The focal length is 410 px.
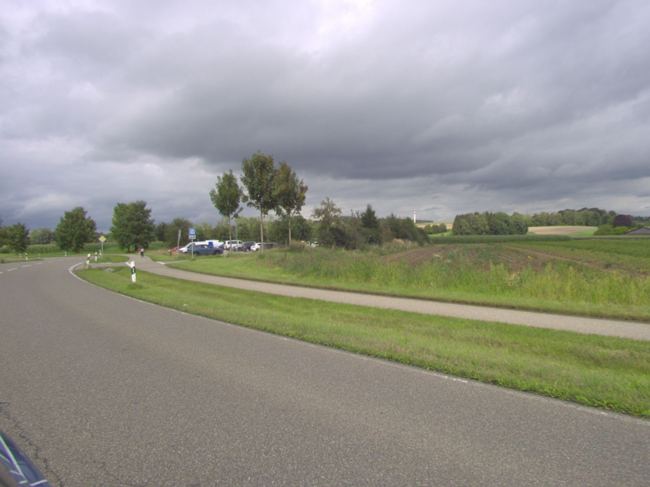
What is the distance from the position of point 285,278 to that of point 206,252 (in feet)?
117

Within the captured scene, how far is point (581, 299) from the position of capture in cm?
1076

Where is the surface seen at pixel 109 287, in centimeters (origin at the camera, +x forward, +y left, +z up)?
(1639, 840, -167)

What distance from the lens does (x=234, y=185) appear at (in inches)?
1345

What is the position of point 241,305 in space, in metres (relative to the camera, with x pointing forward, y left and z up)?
(11.83, 2.36, -1.72)

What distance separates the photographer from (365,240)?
50971 millimetres

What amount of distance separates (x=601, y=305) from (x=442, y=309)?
3.77 meters

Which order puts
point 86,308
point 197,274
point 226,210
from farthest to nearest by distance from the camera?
point 226,210, point 197,274, point 86,308

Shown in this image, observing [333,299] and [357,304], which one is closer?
[357,304]

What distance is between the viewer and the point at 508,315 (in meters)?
9.47

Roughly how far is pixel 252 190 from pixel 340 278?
12983 millimetres

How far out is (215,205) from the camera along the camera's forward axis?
33811 millimetres

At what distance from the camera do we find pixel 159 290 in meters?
15.3

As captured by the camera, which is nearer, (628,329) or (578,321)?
(628,329)

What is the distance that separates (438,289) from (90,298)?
11314 millimetres

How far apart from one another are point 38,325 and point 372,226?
51.6 meters

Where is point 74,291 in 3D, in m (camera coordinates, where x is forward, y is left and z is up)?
(15.58, 9.27, -1.73)

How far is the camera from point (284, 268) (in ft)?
81.3

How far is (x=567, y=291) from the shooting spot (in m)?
11.1

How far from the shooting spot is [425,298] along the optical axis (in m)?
12.6

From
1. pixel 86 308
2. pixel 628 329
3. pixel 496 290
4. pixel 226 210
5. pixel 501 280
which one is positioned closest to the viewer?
pixel 628 329

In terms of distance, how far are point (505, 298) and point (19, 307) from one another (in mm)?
13220
